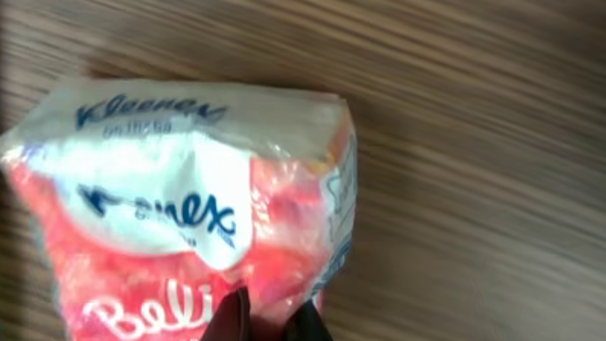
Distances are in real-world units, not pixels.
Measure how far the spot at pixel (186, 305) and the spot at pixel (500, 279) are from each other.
roughly 6.5cm
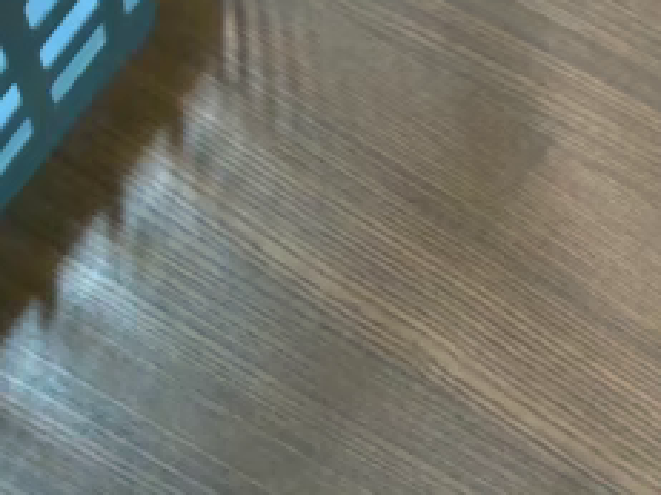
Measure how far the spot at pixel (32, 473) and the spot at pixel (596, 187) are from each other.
roughly 21.3cm
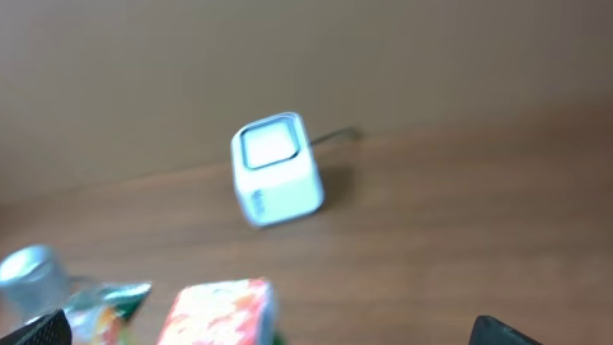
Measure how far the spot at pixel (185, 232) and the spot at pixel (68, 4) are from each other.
roughly 41.0cm
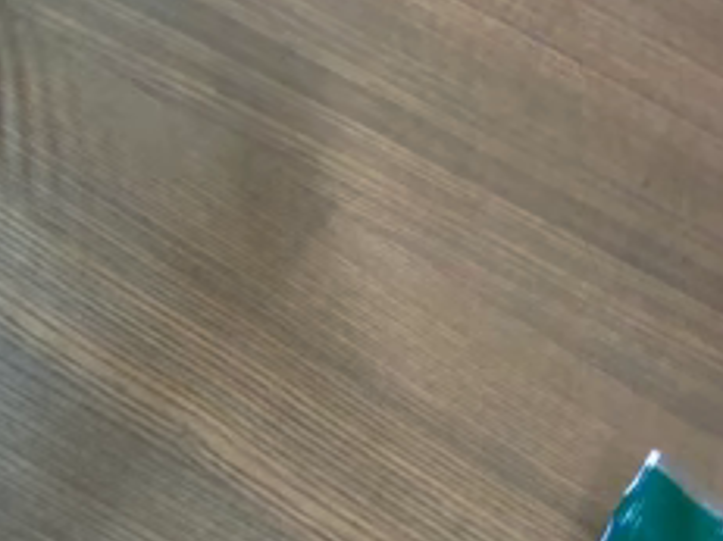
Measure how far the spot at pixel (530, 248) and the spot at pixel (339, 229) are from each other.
roughly 6.7cm
